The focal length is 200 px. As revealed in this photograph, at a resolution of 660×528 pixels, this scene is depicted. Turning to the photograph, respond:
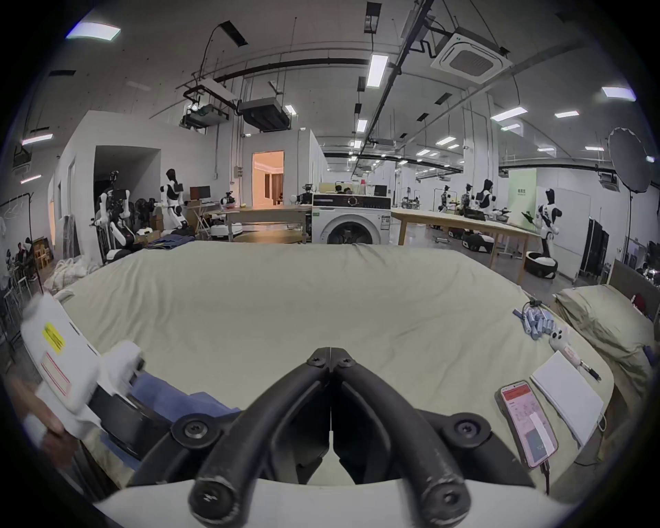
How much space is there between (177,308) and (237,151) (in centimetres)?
666.2

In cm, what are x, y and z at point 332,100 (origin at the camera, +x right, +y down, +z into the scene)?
(12.7, -681.7, 629.2)

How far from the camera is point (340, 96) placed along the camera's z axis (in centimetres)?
592.7

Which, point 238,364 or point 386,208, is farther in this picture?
point 386,208

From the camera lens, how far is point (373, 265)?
0.722 meters

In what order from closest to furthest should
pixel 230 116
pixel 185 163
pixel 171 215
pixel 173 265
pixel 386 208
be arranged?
pixel 173 265
pixel 386 208
pixel 171 215
pixel 185 163
pixel 230 116

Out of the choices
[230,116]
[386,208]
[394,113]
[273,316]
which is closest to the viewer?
[273,316]

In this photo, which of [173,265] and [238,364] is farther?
[173,265]

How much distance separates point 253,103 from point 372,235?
520.0 centimetres

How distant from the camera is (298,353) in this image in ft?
1.005

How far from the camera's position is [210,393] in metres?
0.204

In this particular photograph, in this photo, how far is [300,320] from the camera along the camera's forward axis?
39.5 cm

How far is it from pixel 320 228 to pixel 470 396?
1.345 meters

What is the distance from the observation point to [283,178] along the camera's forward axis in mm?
5882

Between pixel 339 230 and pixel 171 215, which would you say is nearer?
pixel 339 230

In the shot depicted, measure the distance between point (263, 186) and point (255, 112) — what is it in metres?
2.910

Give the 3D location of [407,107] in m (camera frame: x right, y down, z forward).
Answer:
(3.366, -6.778, 6.208)

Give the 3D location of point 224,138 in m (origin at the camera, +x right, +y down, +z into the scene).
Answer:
(-3.296, -3.928, 4.726)

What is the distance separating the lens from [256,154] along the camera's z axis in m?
5.927

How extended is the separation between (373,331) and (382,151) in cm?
876.3

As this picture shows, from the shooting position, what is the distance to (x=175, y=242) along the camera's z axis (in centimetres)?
93.6

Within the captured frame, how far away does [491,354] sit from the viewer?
0.269 m

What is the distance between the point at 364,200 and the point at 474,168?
598.2 centimetres
